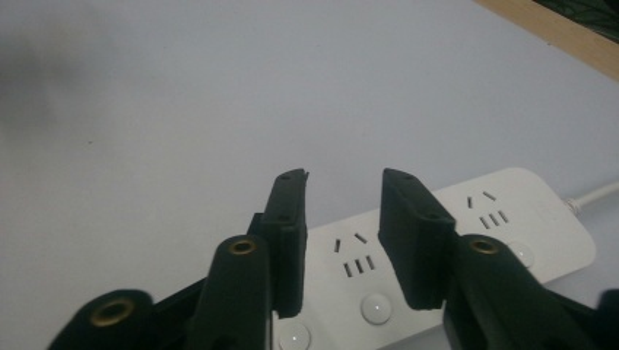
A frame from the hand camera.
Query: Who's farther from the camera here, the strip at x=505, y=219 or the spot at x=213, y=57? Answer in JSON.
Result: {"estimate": "spot at x=213, y=57"}
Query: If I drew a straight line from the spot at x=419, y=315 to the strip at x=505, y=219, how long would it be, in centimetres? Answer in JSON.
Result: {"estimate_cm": 7.8}
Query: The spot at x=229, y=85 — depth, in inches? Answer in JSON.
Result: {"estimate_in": 11.5}
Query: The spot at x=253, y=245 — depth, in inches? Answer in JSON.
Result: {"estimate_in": 2.7}
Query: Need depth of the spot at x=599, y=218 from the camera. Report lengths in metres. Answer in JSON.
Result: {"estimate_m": 0.215}
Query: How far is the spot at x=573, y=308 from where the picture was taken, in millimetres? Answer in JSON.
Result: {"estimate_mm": 62}
